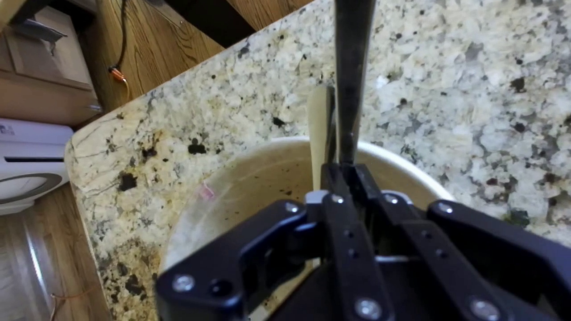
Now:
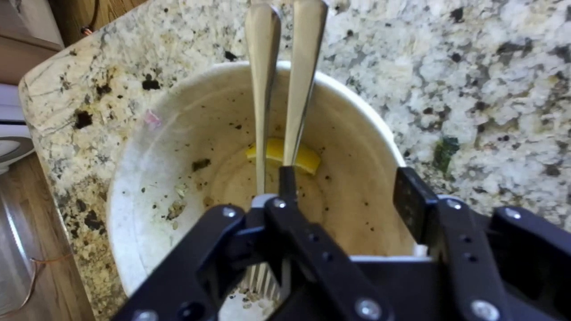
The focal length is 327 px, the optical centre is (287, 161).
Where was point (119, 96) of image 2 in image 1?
[165, 159]
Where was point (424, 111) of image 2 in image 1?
[488, 182]
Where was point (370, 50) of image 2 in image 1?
[425, 119]
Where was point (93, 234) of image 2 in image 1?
[133, 299]
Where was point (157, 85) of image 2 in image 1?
[203, 149]
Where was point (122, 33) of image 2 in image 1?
[169, 98]
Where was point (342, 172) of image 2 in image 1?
hidden
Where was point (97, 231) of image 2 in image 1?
[138, 296]
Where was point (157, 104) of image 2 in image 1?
[211, 178]
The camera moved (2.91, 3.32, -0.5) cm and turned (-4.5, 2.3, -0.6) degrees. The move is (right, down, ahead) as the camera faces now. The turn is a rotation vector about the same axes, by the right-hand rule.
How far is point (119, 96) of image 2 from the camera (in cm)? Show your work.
In image 1: (165, 159)
Lens distortion: small
Corrected for the turn = (165, 159) rotated by (4.5, -2.3, 0.6) degrees = (149, 132)
Parallax in y = 132 − 96 = 36 px
Pixels from centre = 132 − 161 = -29 px
Depth = (focal length × move down − pixels from centre × move ahead) ÷ parallax = (327 × 3.32 − (-29) × (-0.5)) ÷ 36 = (1085.64 − 14.5) ÷ 36 = 1071.14 ÷ 36 = 29.8 cm
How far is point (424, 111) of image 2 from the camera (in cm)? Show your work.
In image 1: (488, 182)
Lens distortion: small
Corrected for the turn = (488, 182) rotated by (4.5, -2.3, 0.6) degrees = (470, 158)
Parallax in y = 158 − 111 = 47 px
Pixels from centre = 158 − 161 = -3 px
Depth = (focal length × move down − pixels from centre × move ahead) ÷ parallax = (327 × 3.32 − (-3) × (-0.5)) ÷ 47 = (1085.64 − 1.5) ÷ 47 = 1084.14 ÷ 47 = 23.1 cm
